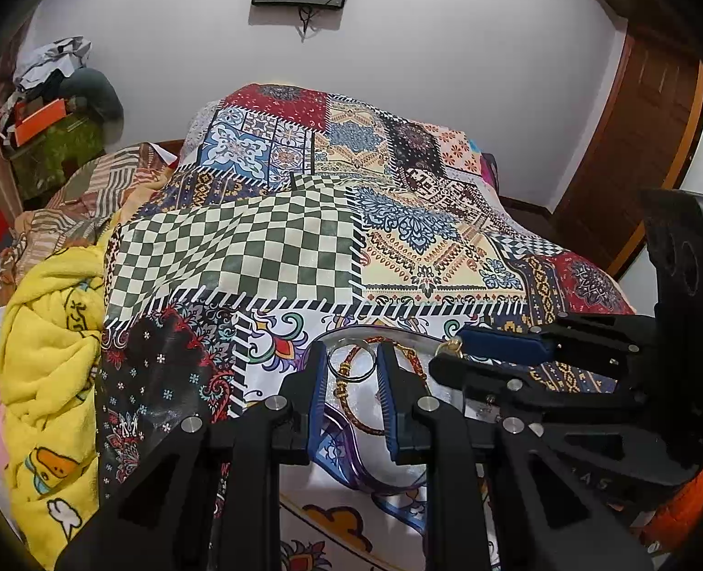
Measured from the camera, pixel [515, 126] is 130.4 centimetres away.
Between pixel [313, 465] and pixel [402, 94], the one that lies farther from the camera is pixel [402, 94].
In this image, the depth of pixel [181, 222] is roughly 24.7 centimetres.
